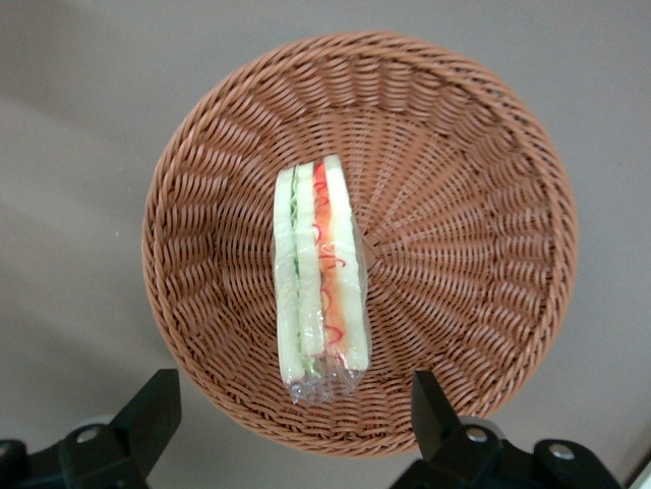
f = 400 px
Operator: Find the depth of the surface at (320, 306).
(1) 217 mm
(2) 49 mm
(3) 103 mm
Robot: 1
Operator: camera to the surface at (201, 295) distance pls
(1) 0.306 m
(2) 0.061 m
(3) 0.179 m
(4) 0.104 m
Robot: 1
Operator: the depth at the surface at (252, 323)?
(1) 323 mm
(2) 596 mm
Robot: 1
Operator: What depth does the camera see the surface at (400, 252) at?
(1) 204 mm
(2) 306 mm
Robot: 2
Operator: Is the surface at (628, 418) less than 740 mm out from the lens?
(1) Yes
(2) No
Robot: 1
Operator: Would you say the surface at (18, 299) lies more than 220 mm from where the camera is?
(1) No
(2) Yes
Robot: 2
